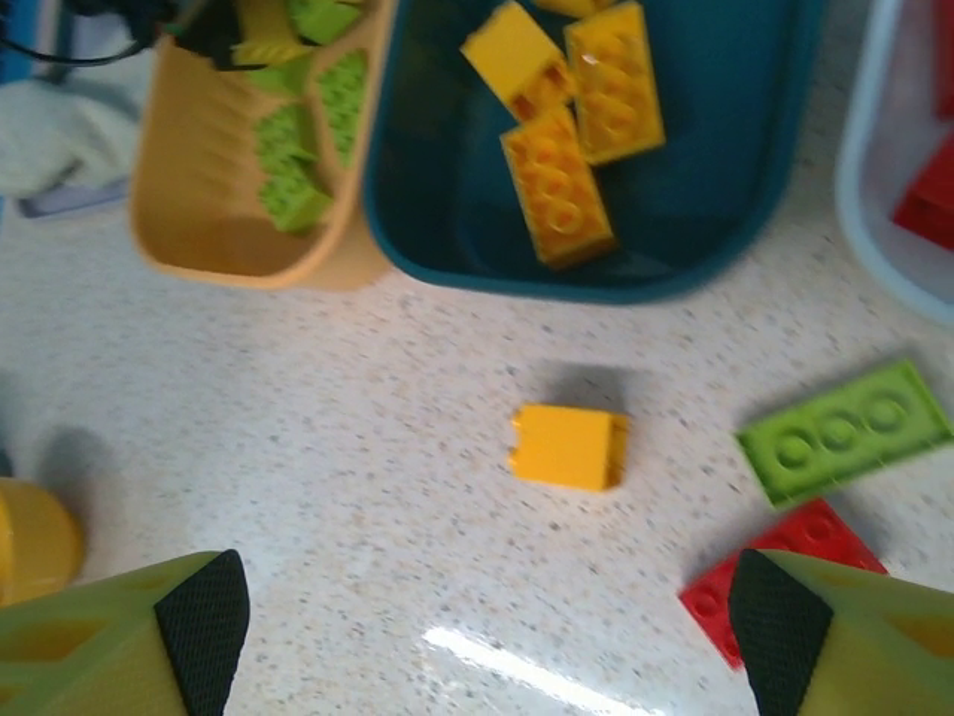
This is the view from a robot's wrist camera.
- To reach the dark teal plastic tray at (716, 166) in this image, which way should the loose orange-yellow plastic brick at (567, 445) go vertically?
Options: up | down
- up
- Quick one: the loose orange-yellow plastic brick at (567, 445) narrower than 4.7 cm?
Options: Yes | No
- Yes
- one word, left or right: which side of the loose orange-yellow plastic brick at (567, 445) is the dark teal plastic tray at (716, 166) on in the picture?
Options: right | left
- right
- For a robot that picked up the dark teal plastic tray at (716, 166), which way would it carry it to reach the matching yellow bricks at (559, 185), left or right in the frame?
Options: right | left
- left
